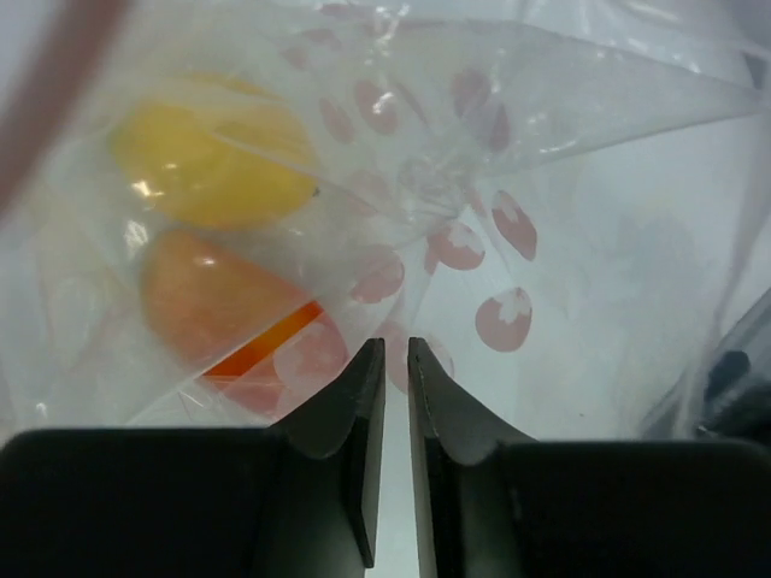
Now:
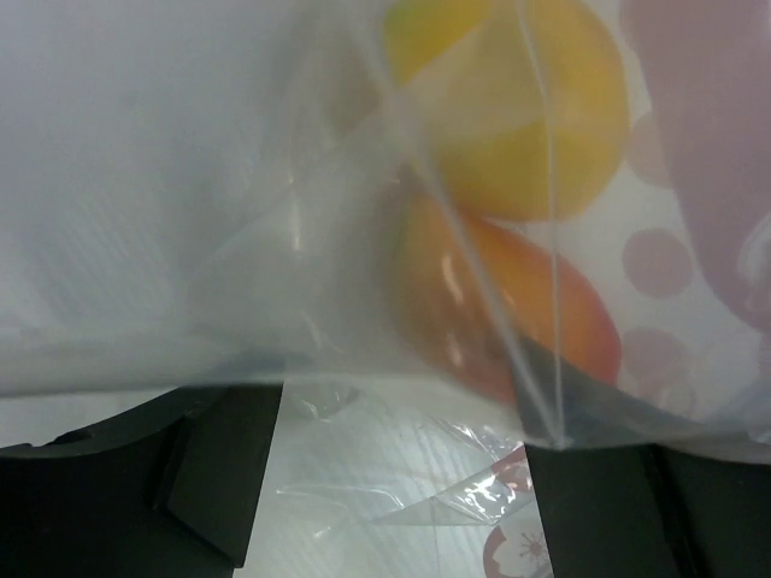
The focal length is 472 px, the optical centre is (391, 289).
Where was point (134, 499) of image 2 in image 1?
on the gripper
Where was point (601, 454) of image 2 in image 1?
on the gripper
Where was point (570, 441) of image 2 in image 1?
on the gripper
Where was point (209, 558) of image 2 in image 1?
on the gripper
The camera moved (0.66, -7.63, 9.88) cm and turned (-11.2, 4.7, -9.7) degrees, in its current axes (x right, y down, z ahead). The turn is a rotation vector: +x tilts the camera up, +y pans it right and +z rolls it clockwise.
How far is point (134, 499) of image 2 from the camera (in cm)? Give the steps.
In image 1: it moves with the camera, so can't triangulate
Estimated depth ≈ 6.8 cm
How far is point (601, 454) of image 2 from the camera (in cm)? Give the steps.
In image 1: it moves with the camera, so can't triangulate
Estimated depth ≈ 8.3 cm
